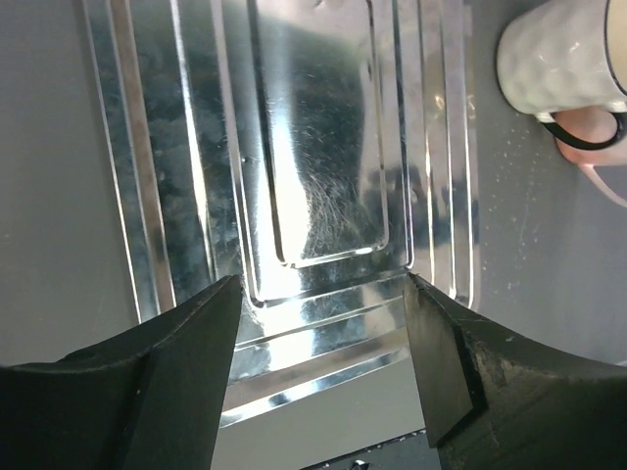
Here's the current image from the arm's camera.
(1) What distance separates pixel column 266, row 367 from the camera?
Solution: 25.0 centimeters
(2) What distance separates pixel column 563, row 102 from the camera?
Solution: 29.7 centimeters
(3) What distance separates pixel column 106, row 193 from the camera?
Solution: 19.6 centimeters
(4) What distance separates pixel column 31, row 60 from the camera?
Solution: 17.8 centimeters
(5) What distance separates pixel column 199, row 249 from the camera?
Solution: 22.2 centimeters
